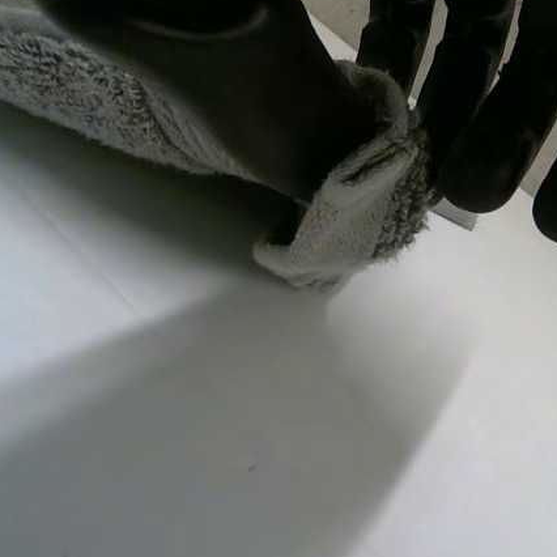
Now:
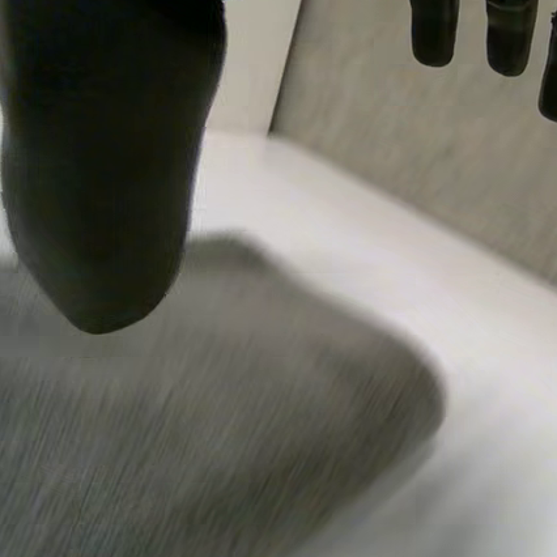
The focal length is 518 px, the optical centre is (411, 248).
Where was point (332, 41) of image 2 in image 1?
out of view
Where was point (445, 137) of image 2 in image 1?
out of view
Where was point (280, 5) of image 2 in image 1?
out of view
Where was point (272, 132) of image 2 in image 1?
out of view
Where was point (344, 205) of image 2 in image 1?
out of view
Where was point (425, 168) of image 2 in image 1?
out of view
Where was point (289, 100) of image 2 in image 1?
out of view
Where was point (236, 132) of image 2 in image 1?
out of view
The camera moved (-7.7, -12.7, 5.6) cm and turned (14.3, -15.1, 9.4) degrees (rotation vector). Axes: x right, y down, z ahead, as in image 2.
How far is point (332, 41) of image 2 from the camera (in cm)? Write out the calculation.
Same point in image 1: out of view, so can't triangulate
Estimated depth: about 83.4 cm
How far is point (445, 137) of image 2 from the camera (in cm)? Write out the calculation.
Same point in image 1: out of view, so can't triangulate
Estimated depth: about 73.1 cm
